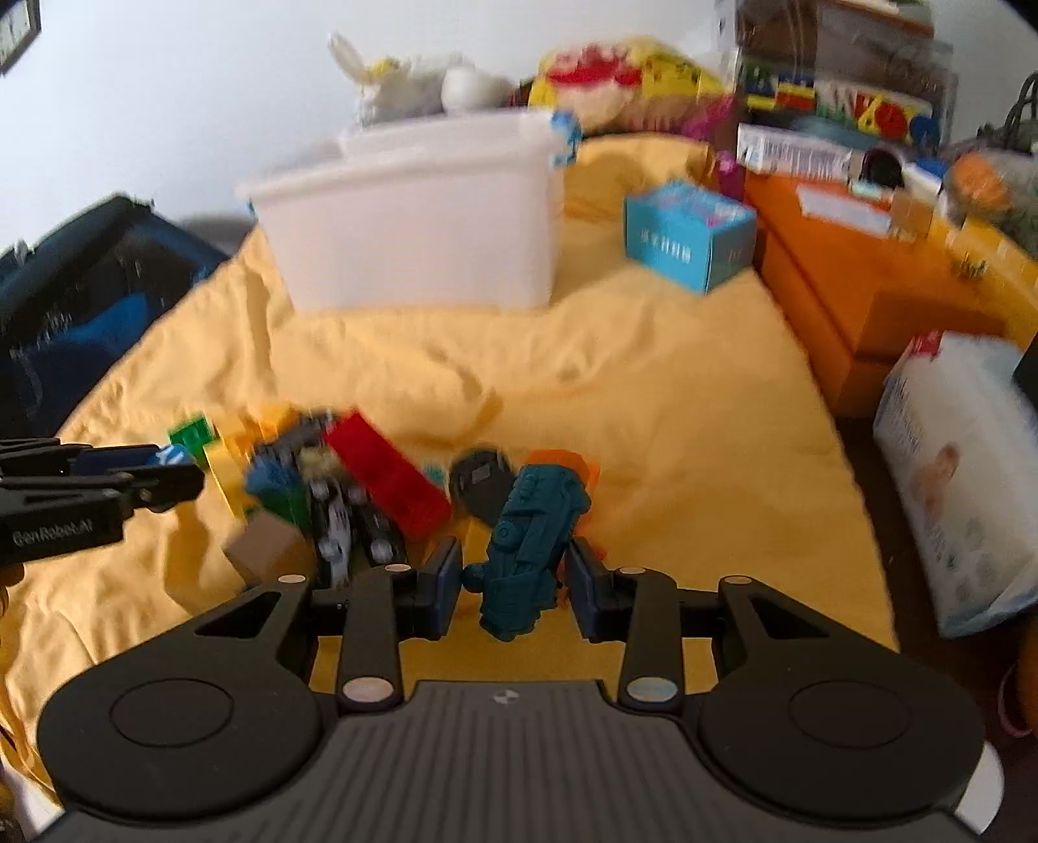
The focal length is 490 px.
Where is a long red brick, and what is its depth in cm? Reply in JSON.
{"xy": [386, 471], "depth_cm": 22.5}
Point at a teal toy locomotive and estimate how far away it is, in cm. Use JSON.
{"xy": [529, 545], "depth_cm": 12.7}
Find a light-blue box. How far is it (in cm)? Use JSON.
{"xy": [691, 234], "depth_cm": 37.0}
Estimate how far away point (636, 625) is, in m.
0.074
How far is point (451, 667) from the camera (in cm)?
18.7
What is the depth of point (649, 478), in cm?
24.8
